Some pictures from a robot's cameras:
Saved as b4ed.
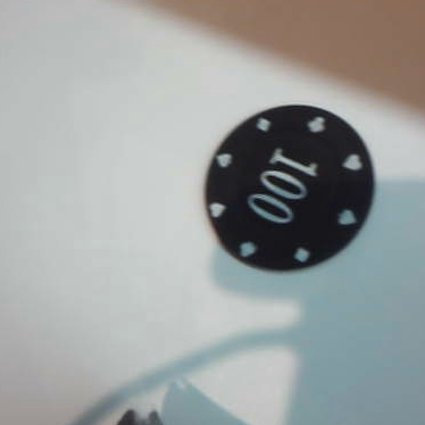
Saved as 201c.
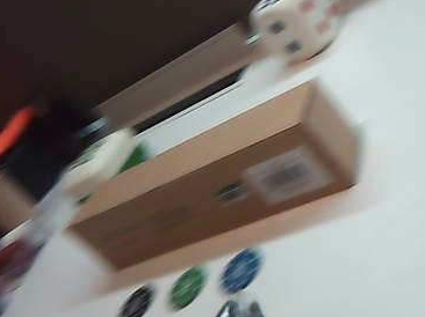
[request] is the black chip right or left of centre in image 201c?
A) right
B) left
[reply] B
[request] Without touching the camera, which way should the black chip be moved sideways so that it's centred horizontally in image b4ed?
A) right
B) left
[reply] B
